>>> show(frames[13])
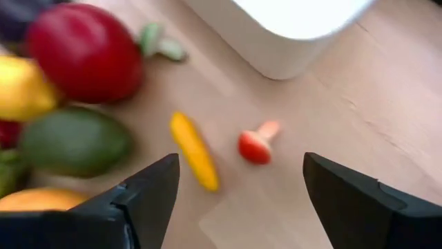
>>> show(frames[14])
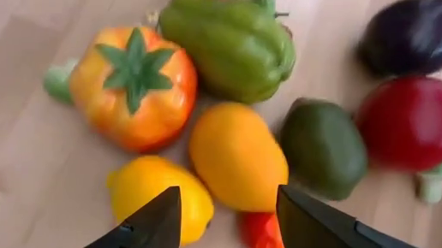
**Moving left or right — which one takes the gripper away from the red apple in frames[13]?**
right

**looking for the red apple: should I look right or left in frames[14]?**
right

